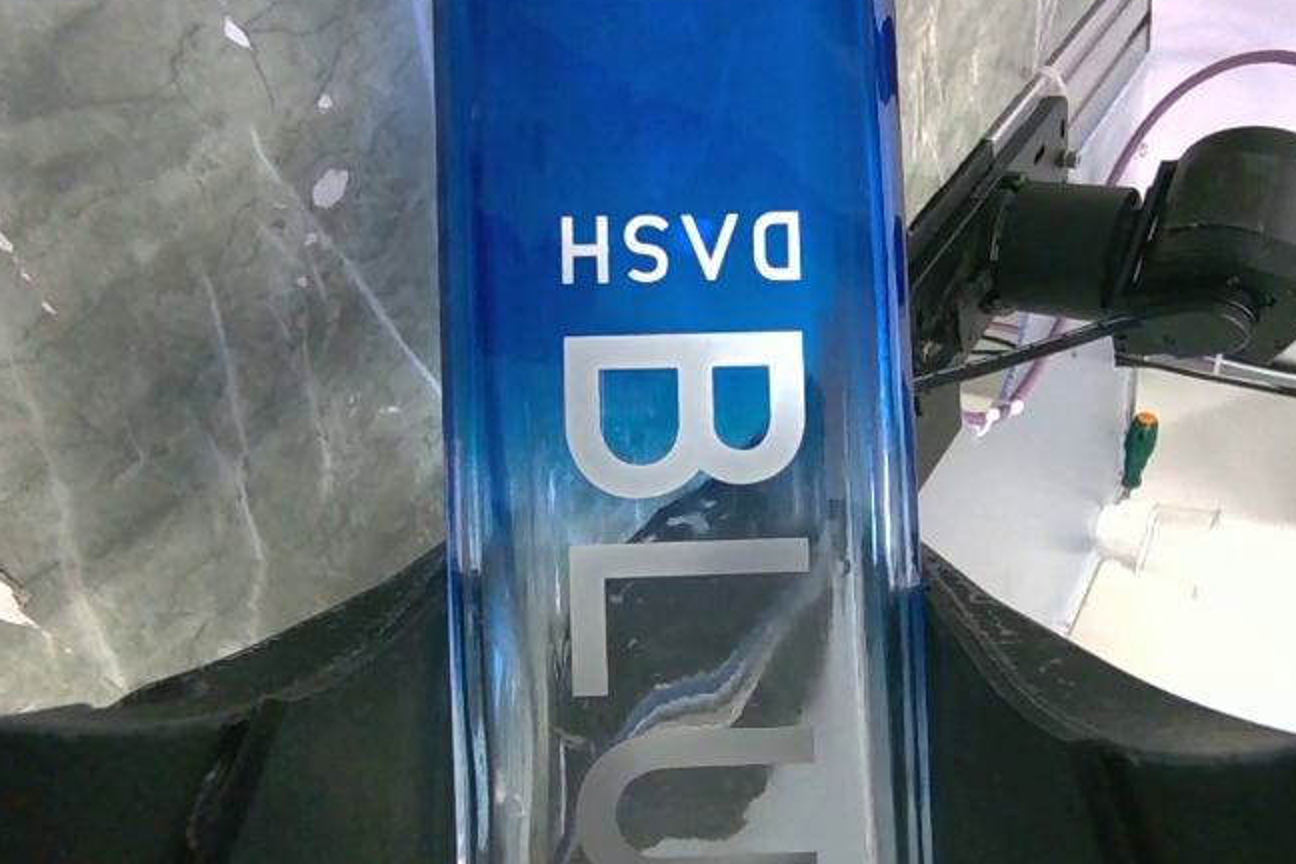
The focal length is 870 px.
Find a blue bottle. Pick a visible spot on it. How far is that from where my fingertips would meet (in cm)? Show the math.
Where the fingertips would meet: pixel (708, 541), depth ~ 14.9 cm
Blue bottle: pixel (685, 499), depth ~ 10.4 cm
Forward = object depth - fingertip depth = 10.4 - 14.9 = -4.5 cm
Right of the fingertips ~ -0.1 cm
Down from the fingertips ~ -1.0 cm
Total distance = sqrt(forward**2 + right**2 + down**2) = sqrt((-4.5)**2 + (-0.1)**2 + (-1.0)**2) = 4.6 cm
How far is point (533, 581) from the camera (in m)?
0.103
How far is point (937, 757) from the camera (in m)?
0.107
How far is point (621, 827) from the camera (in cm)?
10.2
